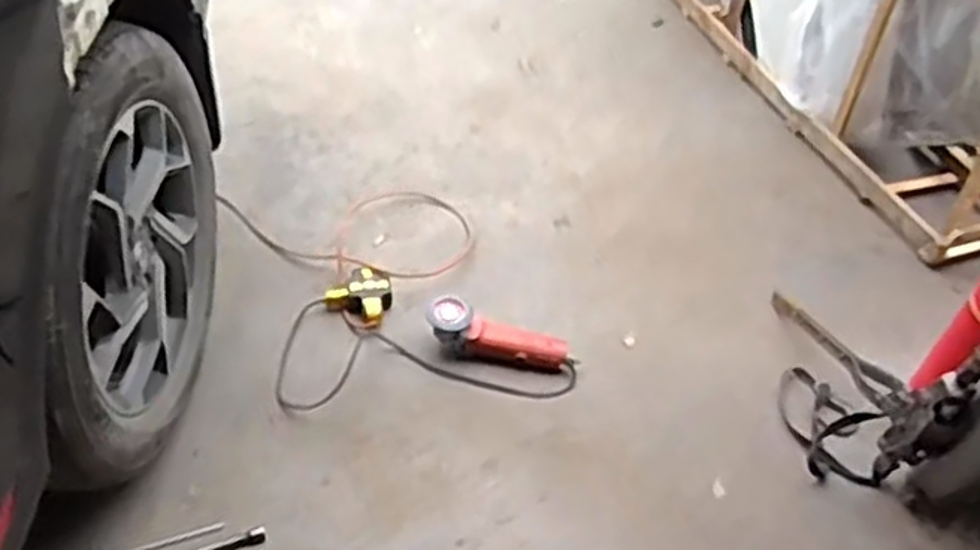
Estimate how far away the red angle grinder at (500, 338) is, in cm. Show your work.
Edge pixels: (426, 313), (563, 368)
Actual size ≈ 28.2 cm
Apparent size = sqrt((563 - 426)^2 + (368 - 313)^2) = 148 px
Focal length ≈ 950 px
Depth = focal length * actual size / apparent size = 950 * 28.2 / 148 = 181.0 cm
